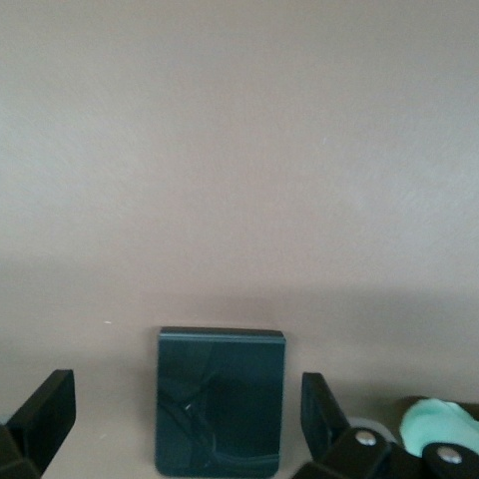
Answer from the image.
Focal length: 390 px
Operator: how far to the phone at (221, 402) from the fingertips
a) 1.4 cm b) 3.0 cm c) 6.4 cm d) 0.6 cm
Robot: c)
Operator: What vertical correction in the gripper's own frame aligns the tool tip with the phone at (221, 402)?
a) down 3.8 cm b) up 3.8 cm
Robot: a)
